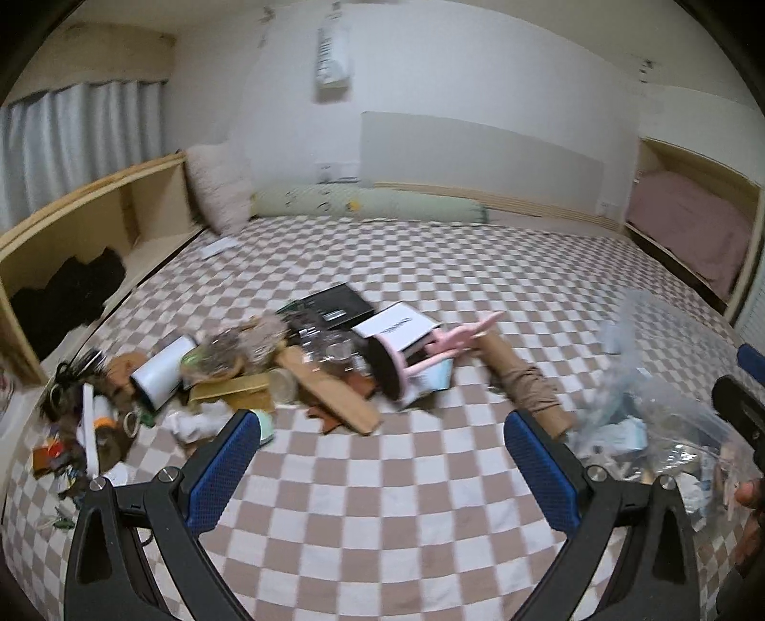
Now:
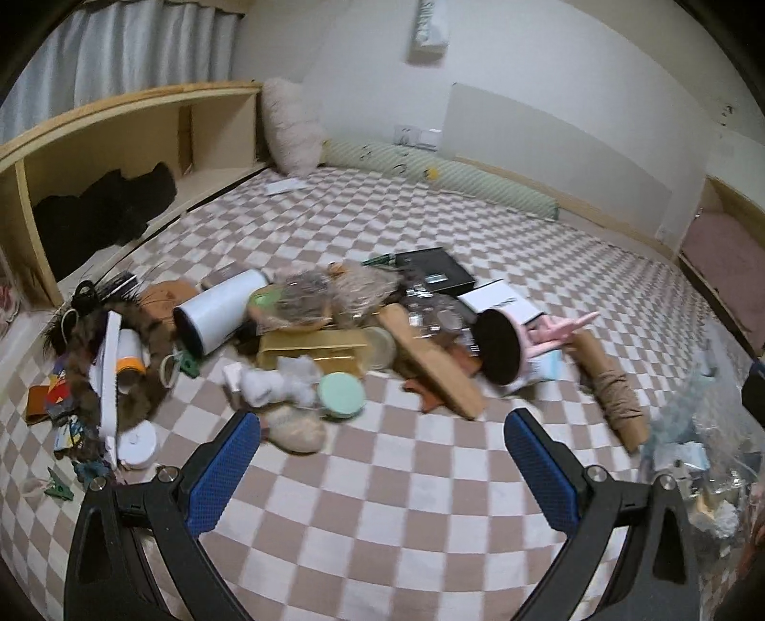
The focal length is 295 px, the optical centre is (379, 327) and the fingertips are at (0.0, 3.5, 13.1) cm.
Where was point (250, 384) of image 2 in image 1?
[183, 427]
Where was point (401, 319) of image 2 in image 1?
[297, 358]
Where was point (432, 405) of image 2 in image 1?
[332, 426]
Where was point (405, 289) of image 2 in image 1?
[299, 332]
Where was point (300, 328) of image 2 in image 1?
[215, 379]
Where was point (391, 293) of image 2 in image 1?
[281, 340]
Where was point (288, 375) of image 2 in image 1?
[210, 416]
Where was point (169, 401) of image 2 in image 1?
[135, 446]
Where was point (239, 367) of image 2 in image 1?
[176, 415]
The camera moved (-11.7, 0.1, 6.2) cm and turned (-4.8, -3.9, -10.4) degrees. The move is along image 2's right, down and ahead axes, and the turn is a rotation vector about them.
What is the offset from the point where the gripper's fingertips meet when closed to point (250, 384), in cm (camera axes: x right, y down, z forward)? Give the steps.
Match in image 1: (183, 427)
Lens distortion: too large to triangulate
Depth ≈ 24.2 cm
Right of the camera ≈ -11.5 cm
Down from the camera ≈ 5.1 cm
From the fingertips = (right, down, depth) − fingertips = (-11.5, 5.1, 24.2) − (0.0, 3.5, 13.1) = (-11.5, 1.6, 11.1) cm
Would closing now pinch that exact spot? no
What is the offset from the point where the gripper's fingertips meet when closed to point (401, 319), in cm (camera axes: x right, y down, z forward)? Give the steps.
Match in image 1: (297, 358)
Lens distortion: small
With the camera's turn undone = (297, 358) rotated by (4.8, 3.9, 10.4) degrees = (316, 320)
Parallax in x = 316 − 401 = -85 px
Pixels from centre = 316 − 379 = -63 px
Depth = (focal length × move right − pixels from centre × move ahead) ÷ parallax = (295 × (-11.7) − (-63) × 6.2) ÷ (-85) = (-3451.5 − (-390.6)) ÷ (-85) = -3060.9 ÷ (-85) = 36.0 cm
Right of the camera = (x − centre x) × depth ÷ focal length = (401 − 379) × 36.0 ÷ 295 = 2.7 cm
Down from the camera = (y − centre y) × depth ÷ focal length = (319 − 327) × 36.0 ÷ 295 = -1.0 cm
From the fingertips = (right, down, depth) − fingertips = (2.7, -1.0, 36.0) − (0.0, 3.5, 13.1) = (2.7, -4.5, 22.9) cm
Would closing now pinch that exact spot? no
